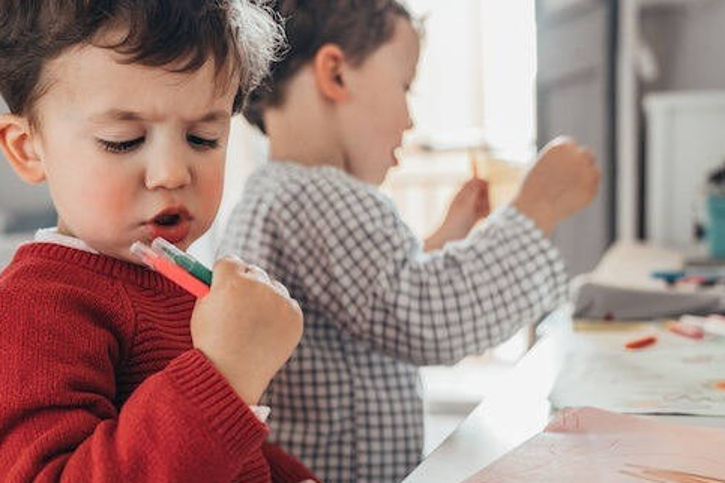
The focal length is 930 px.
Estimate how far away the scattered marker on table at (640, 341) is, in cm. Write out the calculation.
Opposite edges: (624, 347), (656, 337)
True span ≈ 3.4 cm
Apparent span = √((656 − 624)² + (347 − 337)²) = 34 px
Distance = focal length × true span / apparent span = 930 × 3.4 / 34 = 93.0 cm
